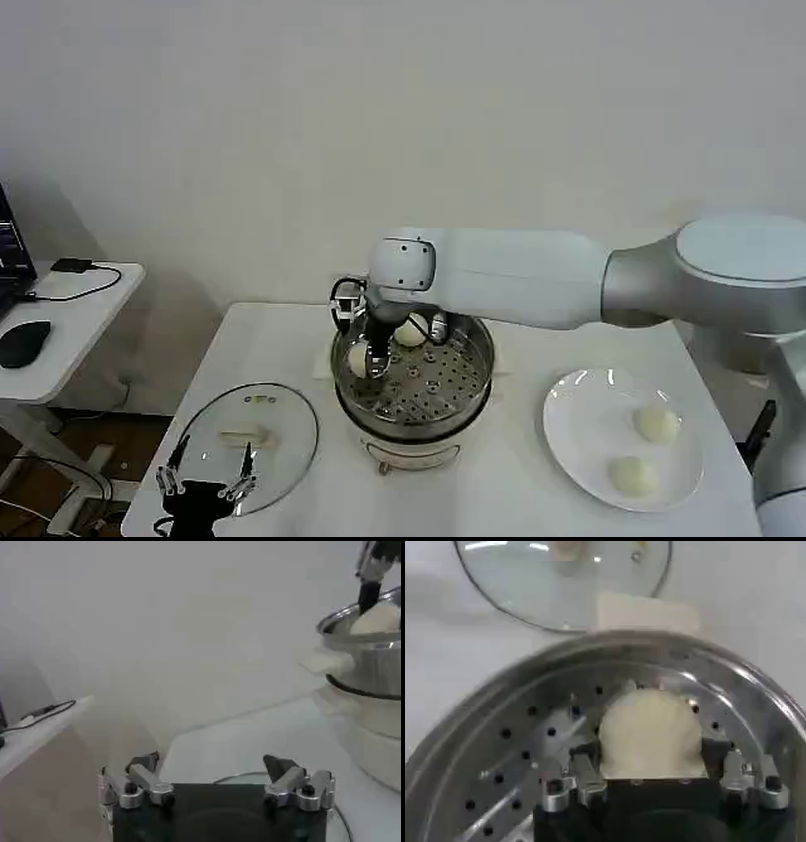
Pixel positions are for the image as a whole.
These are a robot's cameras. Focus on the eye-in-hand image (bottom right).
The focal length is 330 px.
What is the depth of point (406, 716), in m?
0.365
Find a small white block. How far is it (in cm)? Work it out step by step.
Position in the image: (645, 611)
Edge pixels: (595, 612), (698, 615)
Size in the image = sqrt((698 - 595)^2 + (615 - 612)^2) = 103 px
Physical size: about 7.4 cm
Distance = focal length * physical size / size in the image = 330 * 7.4 / 103 = 23.7 cm
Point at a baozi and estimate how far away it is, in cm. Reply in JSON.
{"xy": [650, 732], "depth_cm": 19.4}
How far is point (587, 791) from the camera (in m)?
0.124
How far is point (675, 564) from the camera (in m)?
0.460
